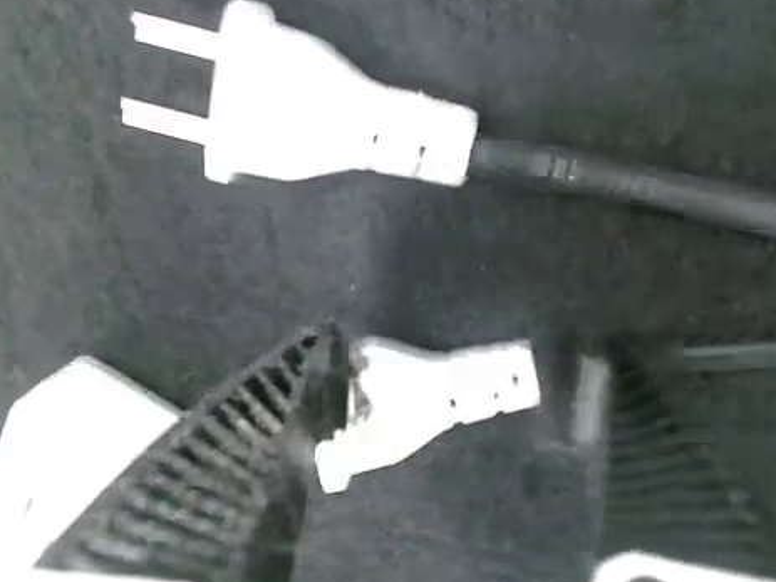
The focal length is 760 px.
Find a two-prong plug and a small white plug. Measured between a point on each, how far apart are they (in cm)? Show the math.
Two-prong plug: pixel (299, 119), depth ≈ 12.3 cm
Small white plug: pixel (434, 396), depth ≈ 13.5 cm
Offset in the image plane ≈ 5.2 cm
Depth offset = 13.5 − 12.3 = 1.2 cm
Straight-line distance = √(offset in the image plane² + depth offset²) = √(5.2² + 1.2²) = 5.3 cm
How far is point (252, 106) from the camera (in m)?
0.124
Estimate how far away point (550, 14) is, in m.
0.114
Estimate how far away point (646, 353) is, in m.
0.125
